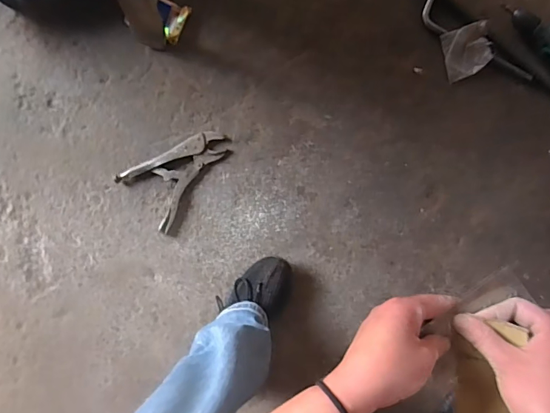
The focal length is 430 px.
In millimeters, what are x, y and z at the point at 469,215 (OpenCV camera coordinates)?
(374, 17, 785)

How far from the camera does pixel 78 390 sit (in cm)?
84.8

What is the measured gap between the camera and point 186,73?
2.788 ft

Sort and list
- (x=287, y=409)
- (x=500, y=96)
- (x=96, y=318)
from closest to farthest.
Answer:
(x=287, y=409)
(x=500, y=96)
(x=96, y=318)

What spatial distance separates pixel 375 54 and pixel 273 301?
0.498 metres

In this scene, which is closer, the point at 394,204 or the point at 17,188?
the point at 394,204

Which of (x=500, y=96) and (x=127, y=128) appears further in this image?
(x=127, y=128)

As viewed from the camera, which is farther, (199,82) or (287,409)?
(199,82)

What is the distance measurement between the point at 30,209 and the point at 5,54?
0.294 metres

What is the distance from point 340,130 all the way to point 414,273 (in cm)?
30.7

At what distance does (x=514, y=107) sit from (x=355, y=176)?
329 millimetres

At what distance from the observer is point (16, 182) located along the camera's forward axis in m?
0.879

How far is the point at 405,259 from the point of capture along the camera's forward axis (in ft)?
2.604

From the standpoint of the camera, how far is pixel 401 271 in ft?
2.607

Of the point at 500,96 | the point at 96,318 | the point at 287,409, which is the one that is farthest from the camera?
the point at 96,318

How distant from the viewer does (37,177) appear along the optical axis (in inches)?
34.49

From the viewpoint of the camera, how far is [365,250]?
801 millimetres

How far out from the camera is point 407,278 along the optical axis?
31.22 inches

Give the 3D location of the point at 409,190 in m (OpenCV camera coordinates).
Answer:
(0.256, -0.030, 0.794)

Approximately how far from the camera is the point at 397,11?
0.798 meters

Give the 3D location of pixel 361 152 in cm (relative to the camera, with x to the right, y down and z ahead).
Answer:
(16.7, -10.3, 80.9)

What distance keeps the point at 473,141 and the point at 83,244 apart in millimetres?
767

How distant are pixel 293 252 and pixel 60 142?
483 millimetres
